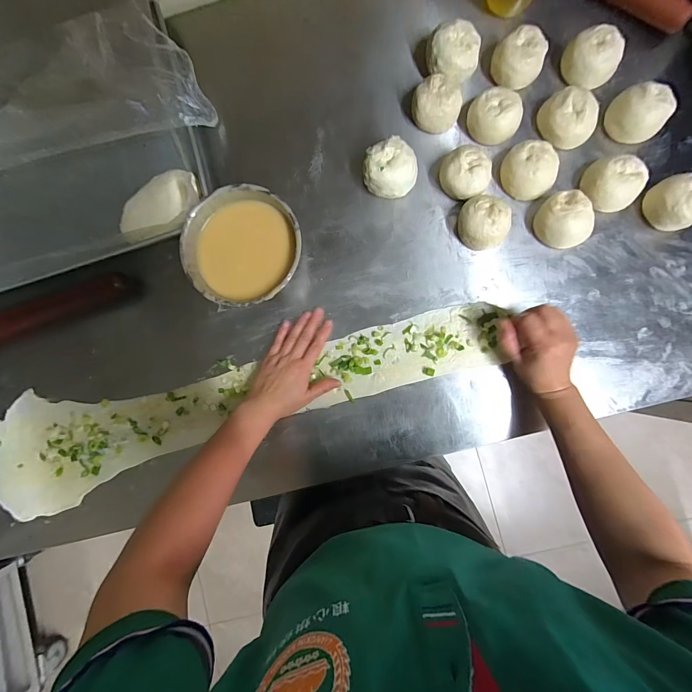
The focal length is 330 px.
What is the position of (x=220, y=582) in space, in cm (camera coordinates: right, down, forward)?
(-51.3, 96.4, 136.1)

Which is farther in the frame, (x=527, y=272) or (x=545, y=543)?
(x=545, y=543)

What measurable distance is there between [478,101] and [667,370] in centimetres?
47.2

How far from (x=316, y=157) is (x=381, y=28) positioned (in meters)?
0.257

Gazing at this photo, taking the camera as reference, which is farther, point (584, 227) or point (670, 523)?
point (584, 227)

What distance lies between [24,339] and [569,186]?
0.907 meters

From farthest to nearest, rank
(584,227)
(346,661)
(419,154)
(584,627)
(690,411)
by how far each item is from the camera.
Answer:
(690,411), (419,154), (584,227), (584,627), (346,661)

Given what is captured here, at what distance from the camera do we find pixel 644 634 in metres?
0.209

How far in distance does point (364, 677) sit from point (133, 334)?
58.0 centimetres

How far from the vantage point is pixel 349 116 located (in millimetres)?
542

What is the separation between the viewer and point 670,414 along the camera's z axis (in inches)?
31.73

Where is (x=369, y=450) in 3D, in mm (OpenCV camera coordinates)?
(36, 158, 506)

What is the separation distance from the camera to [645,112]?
471mm

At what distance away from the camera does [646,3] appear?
49.9 cm

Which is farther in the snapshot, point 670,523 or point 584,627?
point 670,523

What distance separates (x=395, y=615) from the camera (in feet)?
0.677

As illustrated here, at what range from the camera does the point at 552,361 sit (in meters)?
0.409

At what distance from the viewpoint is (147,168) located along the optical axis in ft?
1.849

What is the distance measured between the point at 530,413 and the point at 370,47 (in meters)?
0.649

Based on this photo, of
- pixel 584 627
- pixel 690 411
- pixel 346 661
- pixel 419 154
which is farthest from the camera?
pixel 690 411

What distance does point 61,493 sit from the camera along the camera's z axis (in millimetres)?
534

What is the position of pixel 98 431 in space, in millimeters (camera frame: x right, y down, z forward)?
(-395, 137, 534)

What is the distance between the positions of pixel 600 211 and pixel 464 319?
251 mm
